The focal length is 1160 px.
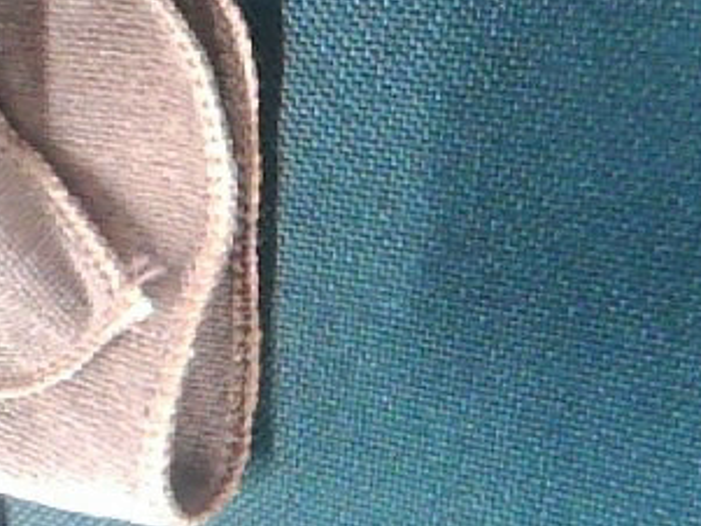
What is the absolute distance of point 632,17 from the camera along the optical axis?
16.6cm

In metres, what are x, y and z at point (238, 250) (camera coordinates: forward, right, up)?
(0.189, -0.018, 0.002)

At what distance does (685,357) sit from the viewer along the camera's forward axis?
0.17m

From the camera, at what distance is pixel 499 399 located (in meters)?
0.18

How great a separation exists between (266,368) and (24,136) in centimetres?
5.5

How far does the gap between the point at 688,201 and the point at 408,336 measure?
0.160 ft

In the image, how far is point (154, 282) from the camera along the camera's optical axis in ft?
0.62

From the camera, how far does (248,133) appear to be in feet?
0.59

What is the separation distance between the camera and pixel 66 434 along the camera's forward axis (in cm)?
19.9

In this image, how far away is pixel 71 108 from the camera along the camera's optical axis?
0.621 ft

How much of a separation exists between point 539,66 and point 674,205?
0.03m

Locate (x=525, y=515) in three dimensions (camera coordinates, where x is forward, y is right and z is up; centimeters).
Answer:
(18.5, 2.8, -4.0)

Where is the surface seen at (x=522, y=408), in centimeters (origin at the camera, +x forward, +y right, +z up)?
(18.2, 2.7, -2.3)

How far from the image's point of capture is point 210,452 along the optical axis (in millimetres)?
197

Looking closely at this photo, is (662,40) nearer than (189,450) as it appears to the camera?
Yes

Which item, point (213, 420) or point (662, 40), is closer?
point (662, 40)

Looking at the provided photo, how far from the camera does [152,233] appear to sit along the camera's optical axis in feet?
0.62

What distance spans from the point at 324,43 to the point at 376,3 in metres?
0.01

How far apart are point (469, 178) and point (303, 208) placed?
0.093 feet
